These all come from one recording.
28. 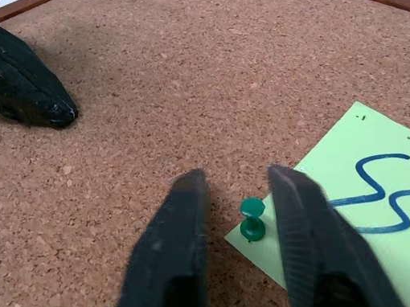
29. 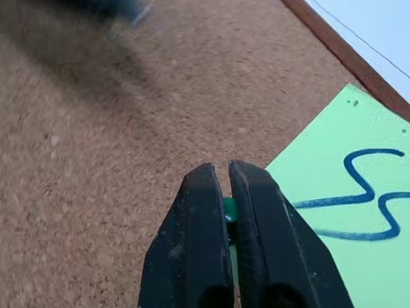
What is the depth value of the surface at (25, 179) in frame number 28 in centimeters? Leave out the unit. 12.3
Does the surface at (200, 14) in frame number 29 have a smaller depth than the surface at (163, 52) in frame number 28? Nope
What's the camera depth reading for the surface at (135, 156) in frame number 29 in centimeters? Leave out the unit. 15.2
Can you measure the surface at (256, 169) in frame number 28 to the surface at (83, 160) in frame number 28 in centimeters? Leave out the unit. 6.8
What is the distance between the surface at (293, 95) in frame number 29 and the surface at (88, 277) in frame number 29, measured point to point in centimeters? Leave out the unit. 14.1
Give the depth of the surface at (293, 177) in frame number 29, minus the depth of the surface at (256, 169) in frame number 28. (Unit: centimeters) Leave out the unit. 5.6
